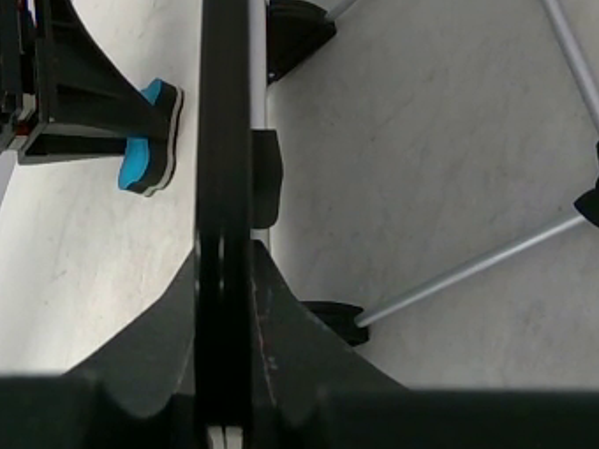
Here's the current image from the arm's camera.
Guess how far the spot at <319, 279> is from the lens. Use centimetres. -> 27.7 centimetres
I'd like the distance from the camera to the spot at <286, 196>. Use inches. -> 12.2 inches
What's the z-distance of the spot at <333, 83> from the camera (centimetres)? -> 30.6 centimetres
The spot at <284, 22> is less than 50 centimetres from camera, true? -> yes
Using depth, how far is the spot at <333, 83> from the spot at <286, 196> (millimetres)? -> 55 millimetres
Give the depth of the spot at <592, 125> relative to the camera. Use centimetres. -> 20.2 centimetres
